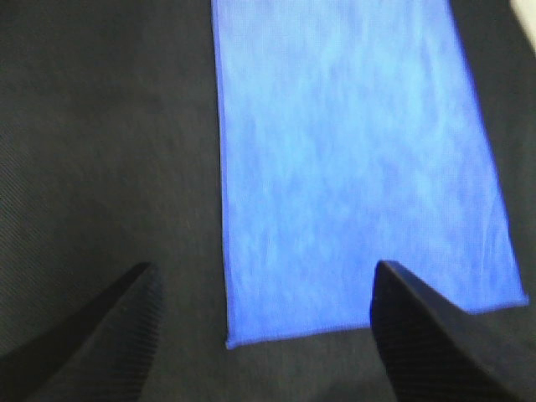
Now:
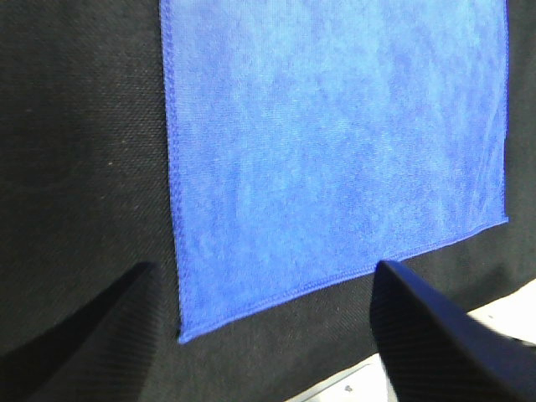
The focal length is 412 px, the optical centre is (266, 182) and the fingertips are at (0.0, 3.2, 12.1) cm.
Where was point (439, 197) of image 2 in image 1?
[444, 270]
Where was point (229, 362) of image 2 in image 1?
[264, 372]
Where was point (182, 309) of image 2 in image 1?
[228, 322]
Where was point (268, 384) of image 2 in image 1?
[296, 400]
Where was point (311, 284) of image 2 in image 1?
[329, 324]
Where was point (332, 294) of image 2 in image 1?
[349, 337]
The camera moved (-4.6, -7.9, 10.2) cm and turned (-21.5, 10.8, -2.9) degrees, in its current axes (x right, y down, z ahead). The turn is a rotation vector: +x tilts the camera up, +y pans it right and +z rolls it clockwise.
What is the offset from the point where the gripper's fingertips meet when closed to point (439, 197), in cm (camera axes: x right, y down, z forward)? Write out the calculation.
Same point in image 1: (444, 270)
Lens distortion: small
Without the rotation = (444, 270) rotated by (21.5, -10.8, 2.9) degrees = (355, 119)
Shift in x = 355 - 439 = -84 px
Pixels from centre = 355 - 266 = 89 px
Depth = (focal length · move right - pixels from centre · move ahead) / shift = (412 · (-4.6) - 89 · 10.2) / (-84) = (-1895.2 - 907.8) / (-84) = -2803 / (-84) = 33.4 cm
Right of the camera ≈ 13.9 cm
Down from the camera ≈ 1.2 cm
Offset = (right, down, depth) - fingertips = (13.9, 1.2, 33.4) - (0.0, 3.2, 12.1) = (13.9, -2.0, 21.3) cm
Between the fingers? no
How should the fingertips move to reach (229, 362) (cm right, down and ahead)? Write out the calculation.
Same point in image 1: (264, 372)
Lens distortion: small
Without the rotation = (264, 372) rotated by (21.5, -10.8, 2.9) degrees = (183, 205)
Shift in y = 205 - 362 = -157 px
Pixels from centre = 205 - 182 = 23 px
Depth = (focal length · move down - pixels from centre · move ahead) / shift = (412 · (-7.9) - 23 · 10.2) / (-157) = (-3254.8 - 234.6) / (-157) = -3489.4 / (-157) = 22.2 cm
Right of the camera = (x - centre x) · depth / focal length = (229 - 266) · 22.2 / 412 = -2.0 cm
Down from the camera = (y - centre y) · depth / focal length = (362 - 182) · 22.2 / 412 = 9.7 cm
Offset = (right, down, depth) - fingertips = (-2.0, 9.7, 22.2) - (0.0, 3.2, 12.1) = (-2.0, 6.5, 10.1) cm
Between the fingers? no
